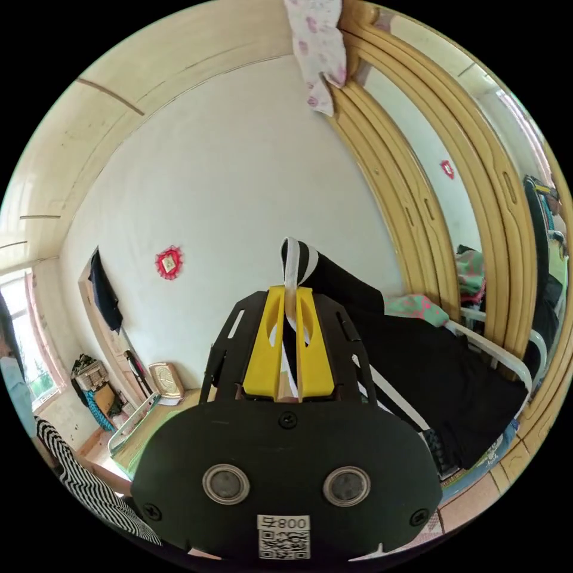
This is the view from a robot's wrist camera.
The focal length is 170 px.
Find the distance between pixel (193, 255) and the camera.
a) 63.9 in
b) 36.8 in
b
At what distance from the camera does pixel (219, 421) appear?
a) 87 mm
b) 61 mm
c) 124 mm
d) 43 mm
d
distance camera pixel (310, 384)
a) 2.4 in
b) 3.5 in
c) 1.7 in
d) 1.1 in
a
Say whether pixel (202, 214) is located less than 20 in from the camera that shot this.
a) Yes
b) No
b
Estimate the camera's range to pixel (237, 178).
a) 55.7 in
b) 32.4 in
b
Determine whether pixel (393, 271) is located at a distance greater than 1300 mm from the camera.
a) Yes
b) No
b
